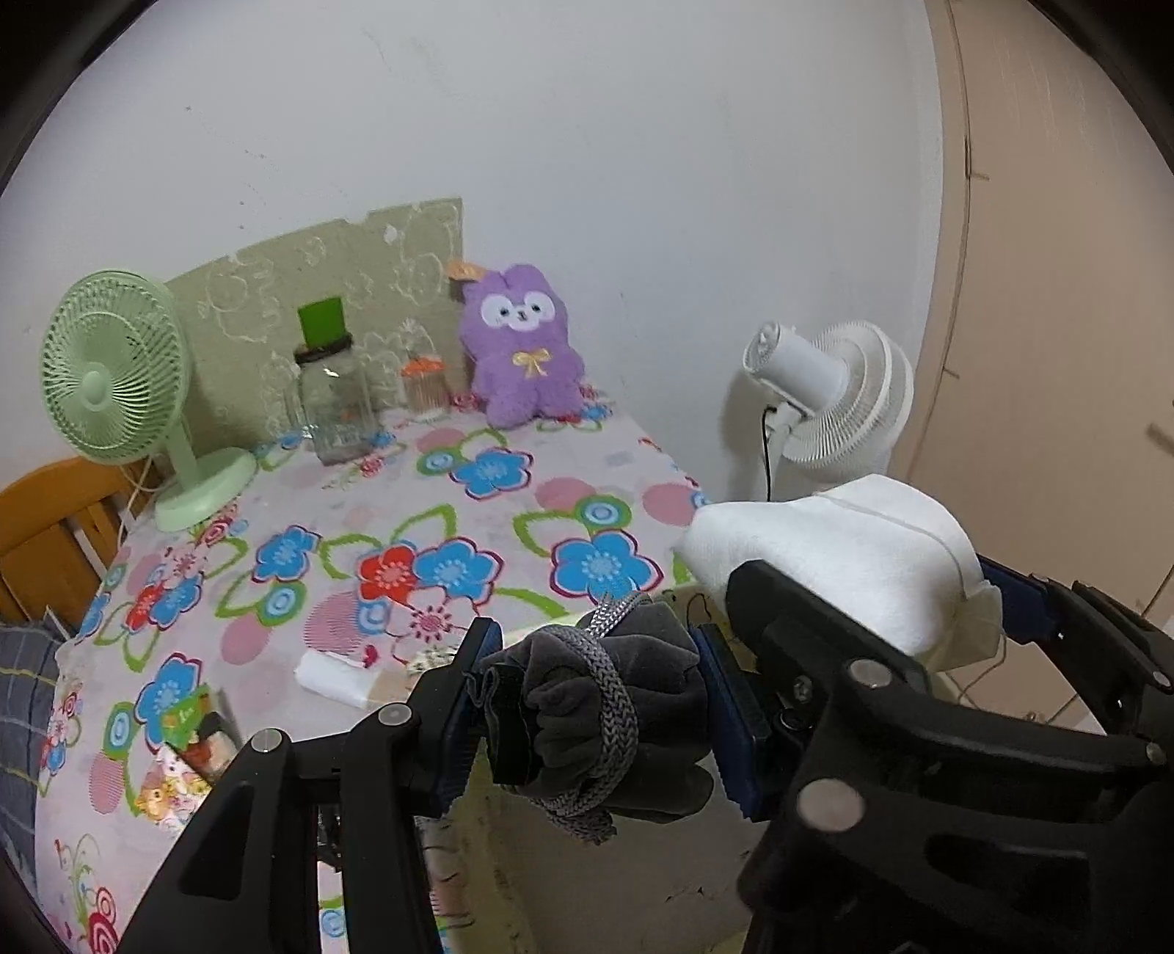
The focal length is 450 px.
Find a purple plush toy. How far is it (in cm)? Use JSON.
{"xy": [523, 349], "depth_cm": 50.3}
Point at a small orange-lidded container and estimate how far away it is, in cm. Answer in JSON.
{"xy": [424, 382], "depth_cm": 52.1}
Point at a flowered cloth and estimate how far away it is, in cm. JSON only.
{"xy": [441, 514], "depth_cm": 39.4}
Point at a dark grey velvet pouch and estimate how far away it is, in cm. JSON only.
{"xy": [588, 705], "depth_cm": 8.0}
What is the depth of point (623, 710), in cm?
7.9
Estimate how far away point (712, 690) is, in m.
0.086
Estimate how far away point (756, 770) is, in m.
0.062
